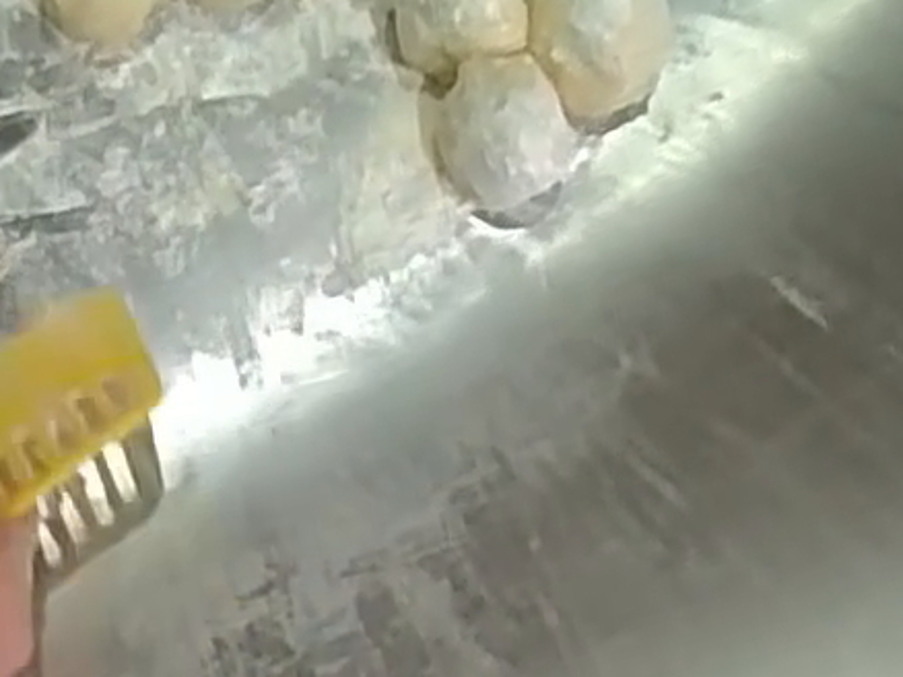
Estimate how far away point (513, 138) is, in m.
0.51
